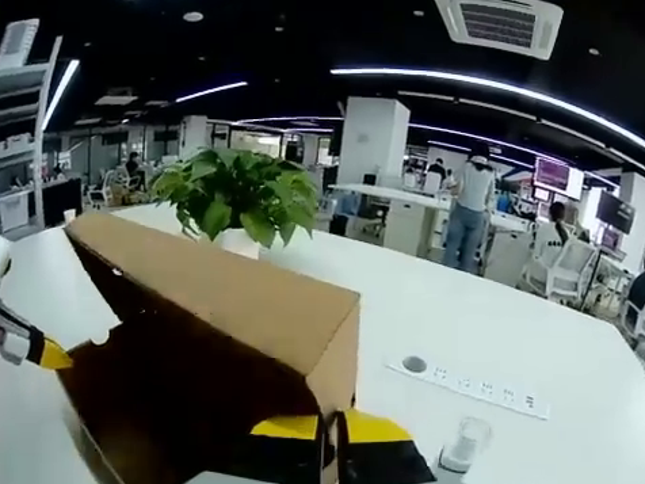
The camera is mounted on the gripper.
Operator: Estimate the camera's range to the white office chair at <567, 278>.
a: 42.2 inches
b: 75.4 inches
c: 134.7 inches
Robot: b
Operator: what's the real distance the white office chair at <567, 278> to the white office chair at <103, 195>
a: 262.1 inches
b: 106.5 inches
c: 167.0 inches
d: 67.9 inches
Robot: a
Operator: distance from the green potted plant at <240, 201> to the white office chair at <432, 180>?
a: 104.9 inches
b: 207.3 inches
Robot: b
